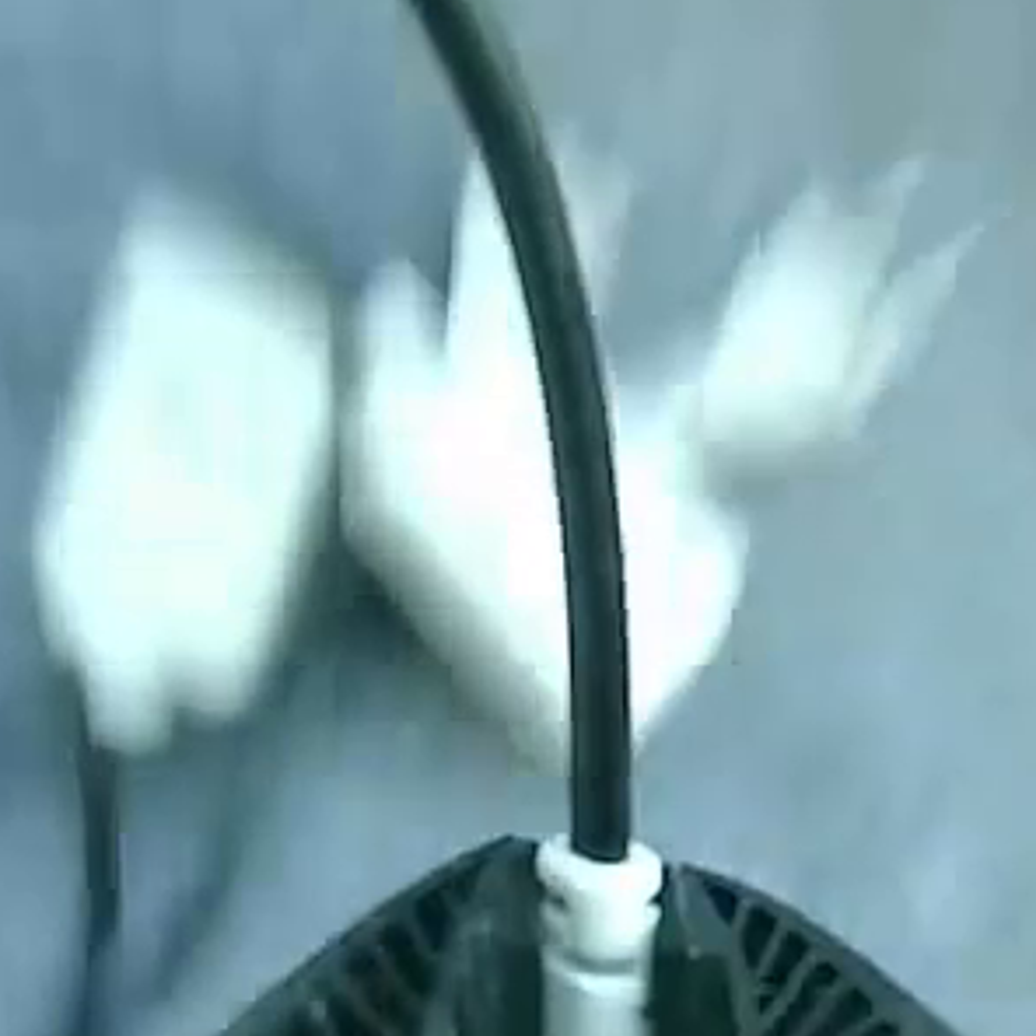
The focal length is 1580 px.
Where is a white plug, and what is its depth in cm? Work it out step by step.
Pixel: (180, 519)
Edge pixels: (107, 745), (268, 249)
Span in the image = √((268 − 107)² + (745 − 249)²) = 521 px
Real span ≈ 7.0 cm
Distance from the camera = focal length × real span / span in the image = 1580 × 7.0 / 521 = 21.2 cm
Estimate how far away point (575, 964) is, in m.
0.122
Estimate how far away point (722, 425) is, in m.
0.223
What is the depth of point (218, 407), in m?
0.196
